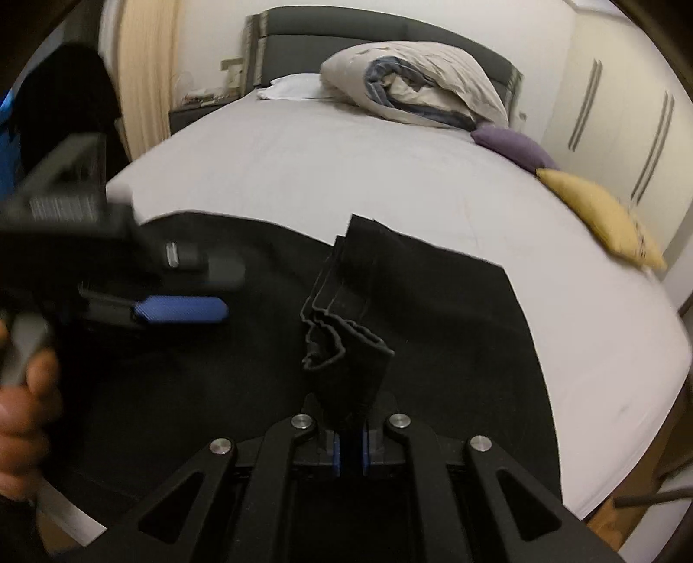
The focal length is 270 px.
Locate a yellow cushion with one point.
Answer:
[598,212]

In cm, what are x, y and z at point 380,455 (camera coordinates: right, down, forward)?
(1.0, 4.7, 7.2)

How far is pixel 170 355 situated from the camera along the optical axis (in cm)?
13.6

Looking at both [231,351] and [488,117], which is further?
[488,117]

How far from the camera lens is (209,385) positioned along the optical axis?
129mm

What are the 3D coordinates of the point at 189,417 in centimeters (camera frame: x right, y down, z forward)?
(-8.3, 6.0, 11.4)

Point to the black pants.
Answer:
[433,312]

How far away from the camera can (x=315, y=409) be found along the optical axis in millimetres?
94

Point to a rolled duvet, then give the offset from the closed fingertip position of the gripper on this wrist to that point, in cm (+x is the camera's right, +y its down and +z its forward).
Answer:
(416, 82), offset (26.0, -86.3, 60.8)

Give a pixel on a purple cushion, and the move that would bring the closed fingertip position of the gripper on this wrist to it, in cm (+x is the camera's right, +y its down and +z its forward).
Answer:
(511, 145), offset (58.4, -59.4, 57.4)

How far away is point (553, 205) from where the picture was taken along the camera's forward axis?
1.706ft

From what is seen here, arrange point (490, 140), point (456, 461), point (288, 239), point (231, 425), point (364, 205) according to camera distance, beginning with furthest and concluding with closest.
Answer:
point (490, 140) > point (364, 205) > point (288, 239) > point (231, 425) > point (456, 461)

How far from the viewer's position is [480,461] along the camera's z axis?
0.062 m

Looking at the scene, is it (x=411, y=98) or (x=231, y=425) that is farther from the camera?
(x=411, y=98)

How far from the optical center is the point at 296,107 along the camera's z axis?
32.46 inches

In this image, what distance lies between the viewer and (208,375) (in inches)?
5.25

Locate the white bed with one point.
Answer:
(347, 173)

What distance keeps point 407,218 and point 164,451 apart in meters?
0.342

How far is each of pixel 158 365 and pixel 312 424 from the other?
11.2 cm

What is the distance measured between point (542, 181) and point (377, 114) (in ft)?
2.078

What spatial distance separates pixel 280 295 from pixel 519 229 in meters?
0.405

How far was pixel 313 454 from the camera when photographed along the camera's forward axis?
0.074 meters
